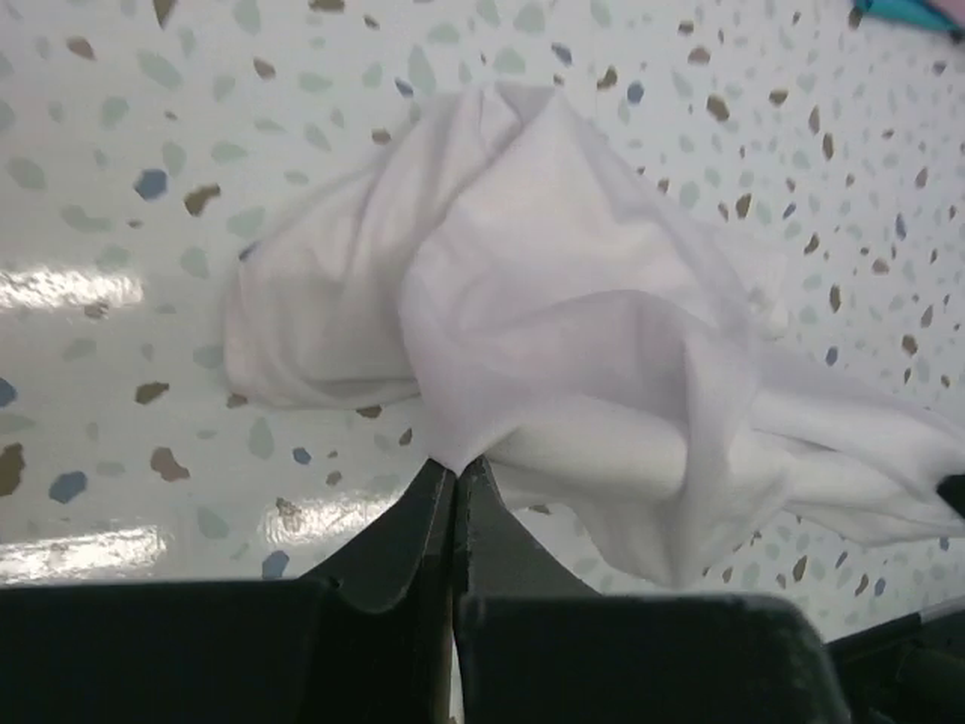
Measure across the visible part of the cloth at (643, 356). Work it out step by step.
Actual span ≈ 31.2 cm
Edge pixels: (309, 202), (933, 490)
Apparent span = sqrt((933 - 309)^2 + (490 - 202)^2) = 687 px
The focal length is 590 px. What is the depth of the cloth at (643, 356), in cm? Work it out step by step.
Depth = focal length * actual span / apparent span = 590 * 31.2 / 687 = 26.8 cm
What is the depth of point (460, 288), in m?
0.276
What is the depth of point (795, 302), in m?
0.441
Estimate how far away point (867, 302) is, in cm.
47.3
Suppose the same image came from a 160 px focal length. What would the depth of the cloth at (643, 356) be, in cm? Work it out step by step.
Depth = focal length * actual span / apparent span = 160 * 31.2 / 687 = 7.3 cm
